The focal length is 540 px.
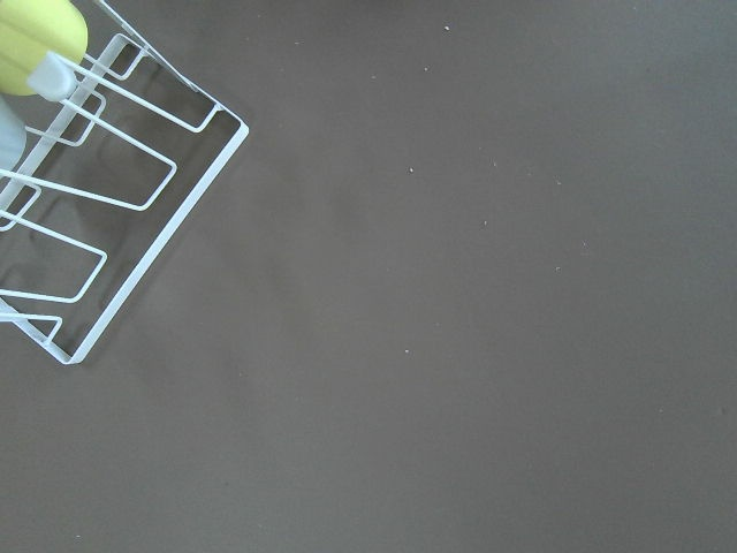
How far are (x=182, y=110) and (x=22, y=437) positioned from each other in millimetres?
281

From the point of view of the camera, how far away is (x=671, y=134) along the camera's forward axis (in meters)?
0.374

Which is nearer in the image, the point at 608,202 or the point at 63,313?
the point at 608,202

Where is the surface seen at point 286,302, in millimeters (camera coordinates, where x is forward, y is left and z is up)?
(396, 61, -17)

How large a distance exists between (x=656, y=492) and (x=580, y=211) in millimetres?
196

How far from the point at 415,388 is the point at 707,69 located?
1.002ft

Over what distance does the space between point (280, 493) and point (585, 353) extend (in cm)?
23.7

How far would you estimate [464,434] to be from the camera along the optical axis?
374 mm

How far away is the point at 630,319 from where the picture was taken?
0.368m

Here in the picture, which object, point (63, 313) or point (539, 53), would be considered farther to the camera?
point (63, 313)

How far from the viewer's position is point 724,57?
0.374 meters

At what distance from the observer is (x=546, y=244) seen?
0.378 metres

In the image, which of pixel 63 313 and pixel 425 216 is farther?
pixel 63 313

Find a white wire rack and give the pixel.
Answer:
[154, 240]

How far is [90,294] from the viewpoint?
1.359 ft

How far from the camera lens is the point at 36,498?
15.99 inches

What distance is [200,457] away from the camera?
0.394 meters

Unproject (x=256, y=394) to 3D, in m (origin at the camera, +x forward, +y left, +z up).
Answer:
(0.393, 0.083, -0.084)
